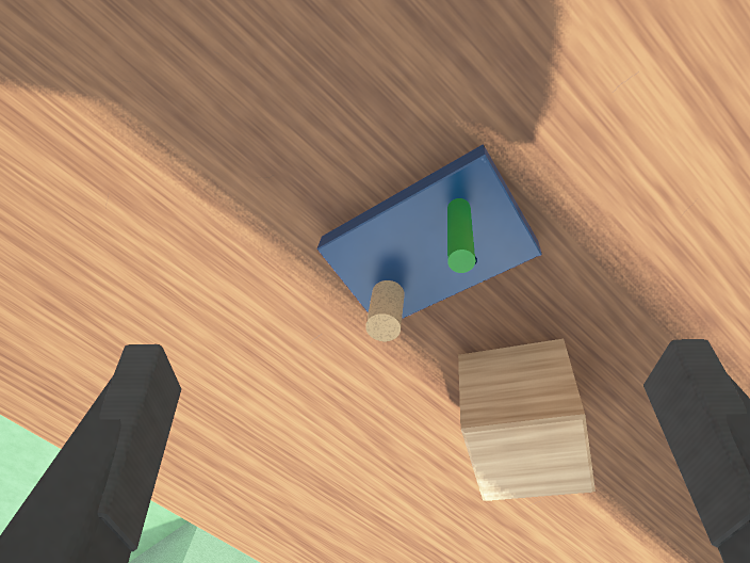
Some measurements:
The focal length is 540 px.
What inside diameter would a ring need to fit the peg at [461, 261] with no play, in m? around 0.008 metres
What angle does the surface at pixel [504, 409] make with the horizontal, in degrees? around 90°
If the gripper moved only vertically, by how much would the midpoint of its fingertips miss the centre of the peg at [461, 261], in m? around 0.012 metres
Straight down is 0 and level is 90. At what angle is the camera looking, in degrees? around 34°
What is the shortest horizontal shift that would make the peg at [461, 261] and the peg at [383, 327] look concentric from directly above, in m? around 0.044 metres
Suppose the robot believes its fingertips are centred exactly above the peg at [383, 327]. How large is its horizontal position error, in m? around 0.039 metres
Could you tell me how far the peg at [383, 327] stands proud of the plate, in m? around 0.021 metres
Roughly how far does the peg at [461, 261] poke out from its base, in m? around 0.035 metres
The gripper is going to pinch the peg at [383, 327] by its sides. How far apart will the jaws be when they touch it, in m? around 0.013 metres
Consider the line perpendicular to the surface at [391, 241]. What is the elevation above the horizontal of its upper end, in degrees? around 90°
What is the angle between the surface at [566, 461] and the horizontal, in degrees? around 0°
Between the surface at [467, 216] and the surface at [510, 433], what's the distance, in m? around 0.082 metres
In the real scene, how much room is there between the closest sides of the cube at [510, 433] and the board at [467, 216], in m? around 0.034 metres
